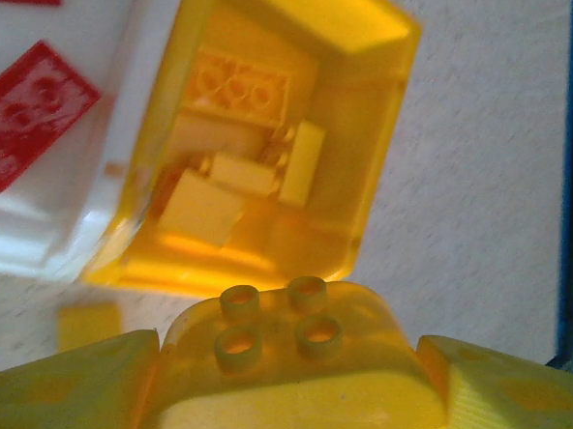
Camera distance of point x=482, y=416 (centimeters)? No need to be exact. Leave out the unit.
6
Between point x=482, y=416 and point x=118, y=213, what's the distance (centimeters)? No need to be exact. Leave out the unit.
12
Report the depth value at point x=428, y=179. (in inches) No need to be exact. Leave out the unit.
13
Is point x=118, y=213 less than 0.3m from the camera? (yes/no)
yes
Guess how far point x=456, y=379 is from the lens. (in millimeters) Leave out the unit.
72
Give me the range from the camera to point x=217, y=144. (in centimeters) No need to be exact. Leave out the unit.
23
